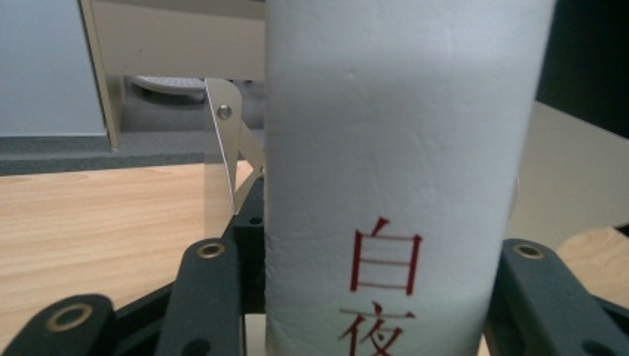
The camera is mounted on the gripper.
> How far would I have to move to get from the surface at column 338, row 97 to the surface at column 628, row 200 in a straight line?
~327mm
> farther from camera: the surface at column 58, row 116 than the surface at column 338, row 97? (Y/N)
Y.
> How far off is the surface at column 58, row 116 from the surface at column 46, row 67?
Close to 195mm.
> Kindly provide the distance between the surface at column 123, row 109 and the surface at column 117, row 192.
Approximately 1533mm.
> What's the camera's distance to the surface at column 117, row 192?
It's about 343mm away.
